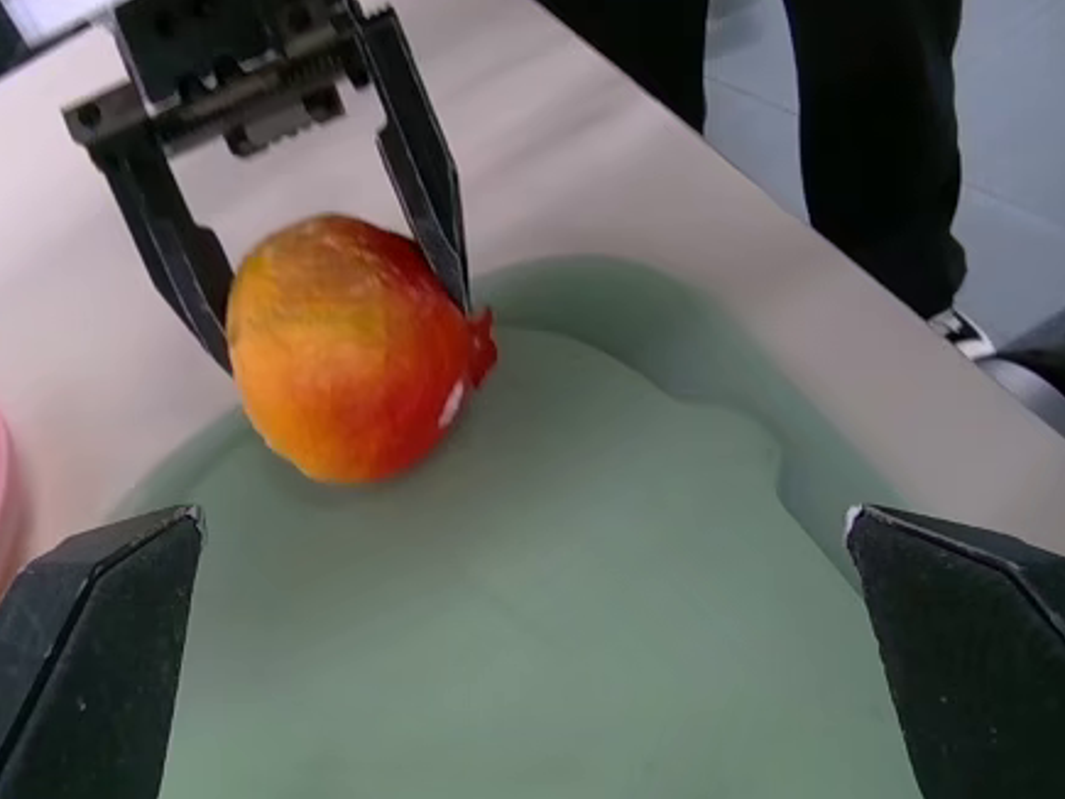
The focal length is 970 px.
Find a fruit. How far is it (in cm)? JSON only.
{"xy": [358, 363], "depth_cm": 23.2}
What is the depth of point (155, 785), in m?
0.088
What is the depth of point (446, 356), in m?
0.250
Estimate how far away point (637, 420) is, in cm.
24.6
